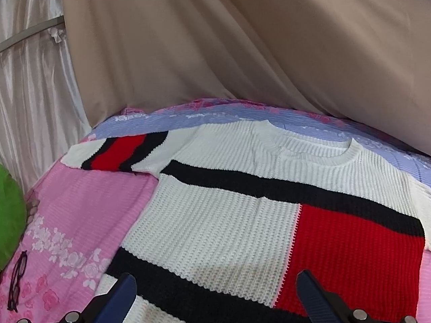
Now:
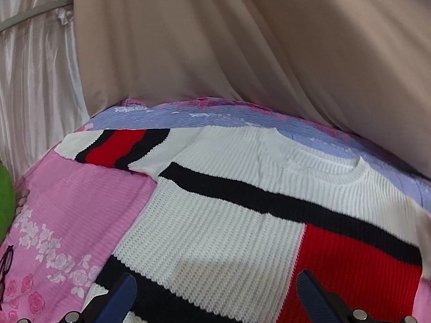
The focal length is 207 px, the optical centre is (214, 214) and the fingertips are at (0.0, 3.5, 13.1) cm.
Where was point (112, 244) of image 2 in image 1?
[120, 237]
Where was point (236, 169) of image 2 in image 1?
[232, 161]
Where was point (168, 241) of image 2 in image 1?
[171, 229]
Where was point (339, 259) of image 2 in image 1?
[337, 234]
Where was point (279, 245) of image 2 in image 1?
[276, 224]
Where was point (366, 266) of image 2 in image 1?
[366, 239]
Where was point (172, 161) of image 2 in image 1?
[171, 159]
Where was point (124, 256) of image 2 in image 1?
[131, 246]
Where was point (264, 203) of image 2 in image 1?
[260, 189]
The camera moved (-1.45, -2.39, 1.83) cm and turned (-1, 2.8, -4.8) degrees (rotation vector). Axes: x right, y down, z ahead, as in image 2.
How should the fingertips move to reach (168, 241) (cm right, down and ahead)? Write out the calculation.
Match in image 1: (171, 229)
Lens distortion: small
Without the rotation = (171, 229) rotated by (1, -2.8, 4.8) degrees = (159, 221)
Parallax in y = 221 − 241 = -20 px
Pixels from centre = 221 − 214 = 7 px
Depth = (focal length × move down − pixels from centre × move ahead) / parallax = (207 × (-2.39) − 7 × 1.83) / (-20) = (-494.73 − 12.81) / (-20) = -507.54 / (-20) = 25.4 cm
Right of the camera ≈ -5.8 cm
Down from the camera ≈ 3.4 cm
From the fingertips = (right, down, depth) − fingertips = (-5.8, 3.4, 25.4) − (0.0, 3.5, 13.1) = (-5.8, -0.1, 12.3) cm
Is that point where the fingertips would close? no
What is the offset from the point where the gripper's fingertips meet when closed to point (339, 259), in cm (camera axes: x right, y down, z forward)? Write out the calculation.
Match in image 1: (337, 234)
Lens distortion: too large to triangulate
Estimated depth ≈ 23.6 cm
Right of the camera ≈ 16.7 cm
Down from the camera ≈ 6.0 cm
From the fingertips = (right, down, depth) − fingertips = (16.7, 6.0, 23.6) − (0.0, 3.5, 13.1) = (16.7, 2.5, 10.5) cm
Is that point where the fingertips would close? no
